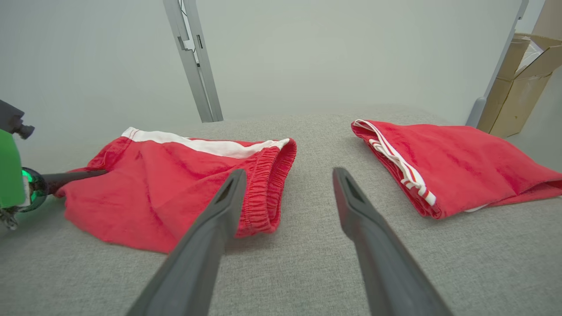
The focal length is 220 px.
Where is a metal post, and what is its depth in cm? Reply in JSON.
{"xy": [192, 61], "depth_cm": 63.9}
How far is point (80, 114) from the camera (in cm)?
69.3
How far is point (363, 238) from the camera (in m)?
0.07
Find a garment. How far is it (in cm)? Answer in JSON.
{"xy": [167, 184], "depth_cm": 22.9}
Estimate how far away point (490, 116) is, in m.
0.84
